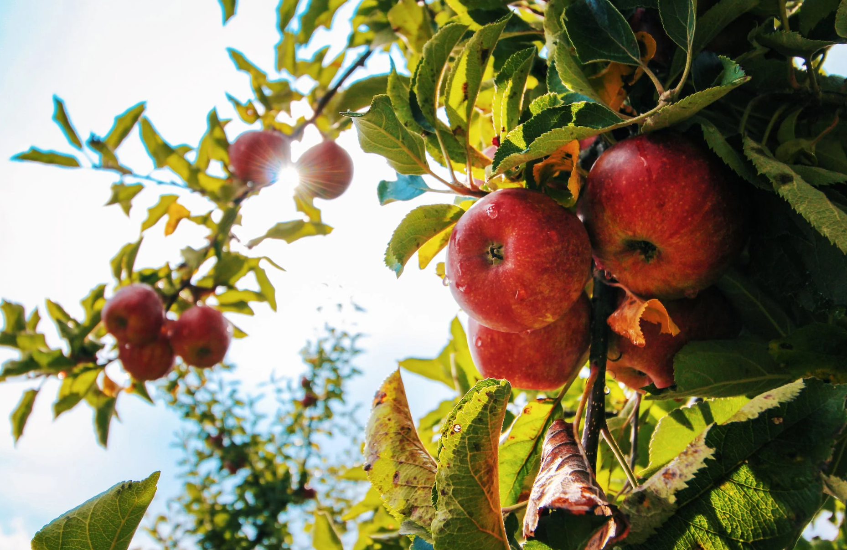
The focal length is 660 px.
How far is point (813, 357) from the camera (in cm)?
31.6
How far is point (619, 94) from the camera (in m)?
0.352
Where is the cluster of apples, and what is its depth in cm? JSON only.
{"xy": [625, 239], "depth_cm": 33.0}
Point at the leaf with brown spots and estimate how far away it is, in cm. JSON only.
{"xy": [400, 459], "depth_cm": 30.4}
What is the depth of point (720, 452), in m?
0.232
